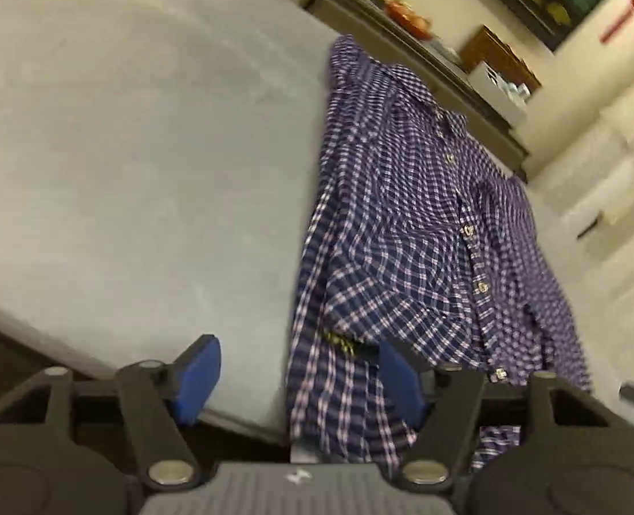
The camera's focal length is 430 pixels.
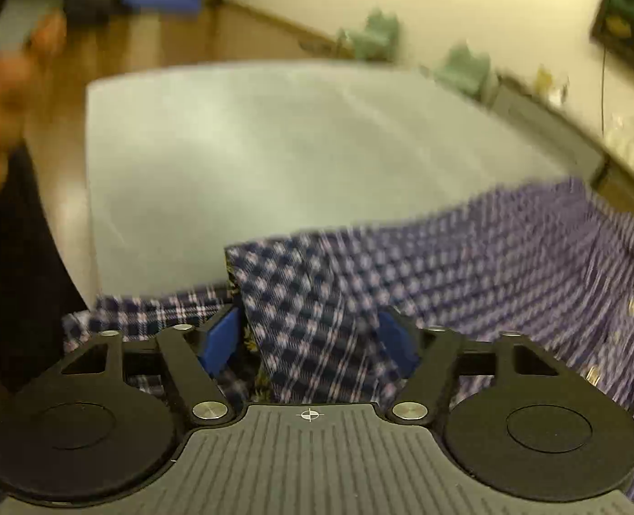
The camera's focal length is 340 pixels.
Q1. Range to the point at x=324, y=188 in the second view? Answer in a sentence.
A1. The estimated depth of the point at x=324, y=188 in the second view from the camera is 0.261 metres.

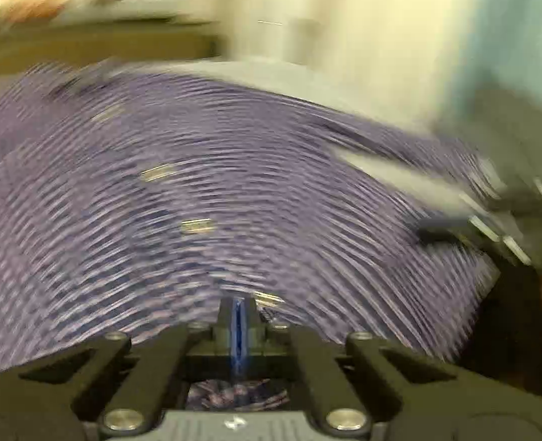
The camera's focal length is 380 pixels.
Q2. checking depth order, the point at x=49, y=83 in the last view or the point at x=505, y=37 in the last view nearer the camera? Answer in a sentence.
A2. Of the two, the point at x=49, y=83 in the last view and the point at x=505, y=37 in the last view, the one nearest the camera is the point at x=49, y=83 in the last view.

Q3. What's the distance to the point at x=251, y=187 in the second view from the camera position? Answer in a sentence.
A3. The point at x=251, y=187 in the second view is at a depth of 0.244 metres.

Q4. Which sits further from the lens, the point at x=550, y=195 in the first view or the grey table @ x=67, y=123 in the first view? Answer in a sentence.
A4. Between the grey table @ x=67, y=123 in the first view and the point at x=550, y=195 in the first view, the greater distance from the camera belongs to the point at x=550, y=195 in the first view.

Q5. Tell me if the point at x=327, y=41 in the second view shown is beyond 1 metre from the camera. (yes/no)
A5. yes

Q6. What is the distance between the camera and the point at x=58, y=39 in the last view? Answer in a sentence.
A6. The distance from the camera to the point at x=58, y=39 in the last view is 1.150 metres.

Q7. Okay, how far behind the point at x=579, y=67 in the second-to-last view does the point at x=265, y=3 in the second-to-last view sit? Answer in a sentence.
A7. With the point at x=579, y=67 in the second-to-last view set to zero depth, the point at x=265, y=3 in the second-to-last view sits at 1.935 metres.

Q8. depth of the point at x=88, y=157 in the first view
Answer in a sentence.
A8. The camera is separated from the point at x=88, y=157 in the first view by 0.198 metres.

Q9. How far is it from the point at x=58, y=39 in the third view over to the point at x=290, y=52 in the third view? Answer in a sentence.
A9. The distance of the point at x=58, y=39 in the third view from the point at x=290, y=52 in the third view is about 1.183 metres.

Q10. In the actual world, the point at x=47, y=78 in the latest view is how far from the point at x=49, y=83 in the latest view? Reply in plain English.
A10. Straight-line distance, the point at x=47, y=78 in the latest view to the point at x=49, y=83 in the latest view: 0.021 metres.

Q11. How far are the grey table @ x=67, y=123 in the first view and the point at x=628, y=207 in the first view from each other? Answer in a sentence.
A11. The vector from the grey table @ x=67, y=123 in the first view to the point at x=628, y=207 in the first view has a length of 2.311 metres.

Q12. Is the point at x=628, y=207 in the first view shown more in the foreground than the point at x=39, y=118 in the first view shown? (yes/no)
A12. no

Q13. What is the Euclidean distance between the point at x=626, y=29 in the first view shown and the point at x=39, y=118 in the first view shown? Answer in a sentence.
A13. As the crow flies, the point at x=626, y=29 in the first view shown to the point at x=39, y=118 in the first view shown is 2.433 metres.

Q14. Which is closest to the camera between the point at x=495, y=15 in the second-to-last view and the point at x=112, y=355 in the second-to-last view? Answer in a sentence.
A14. Between the point at x=495, y=15 in the second-to-last view and the point at x=112, y=355 in the second-to-last view, the one more in the foreground is the point at x=112, y=355 in the second-to-last view.

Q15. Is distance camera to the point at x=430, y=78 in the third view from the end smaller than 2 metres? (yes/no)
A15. yes

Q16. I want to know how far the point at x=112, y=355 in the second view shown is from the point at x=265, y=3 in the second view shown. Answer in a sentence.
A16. The real-world distance between the point at x=112, y=355 in the second view shown and the point at x=265, y=3 in the second view shown is approximately 4.174 metres.

